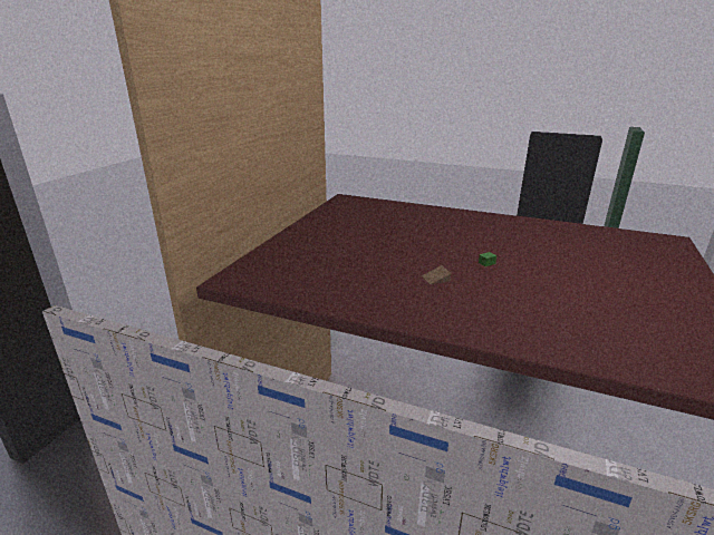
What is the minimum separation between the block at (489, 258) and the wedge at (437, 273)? 4.3 inches
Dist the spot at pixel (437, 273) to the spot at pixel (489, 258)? 5.6 inches
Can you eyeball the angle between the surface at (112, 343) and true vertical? 0°
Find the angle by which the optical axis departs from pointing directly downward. 64°
